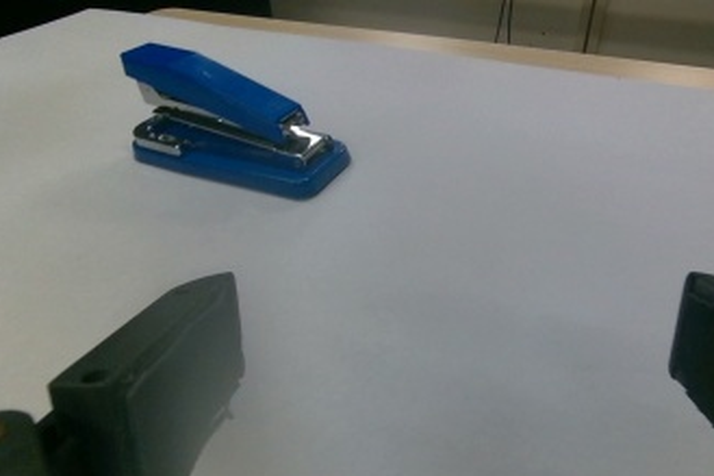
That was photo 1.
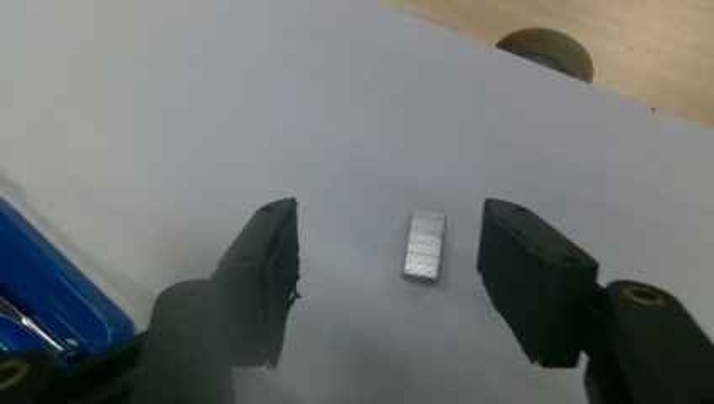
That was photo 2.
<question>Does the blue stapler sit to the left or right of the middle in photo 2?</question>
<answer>left</answer>
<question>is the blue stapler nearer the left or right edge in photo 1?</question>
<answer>left</answer>
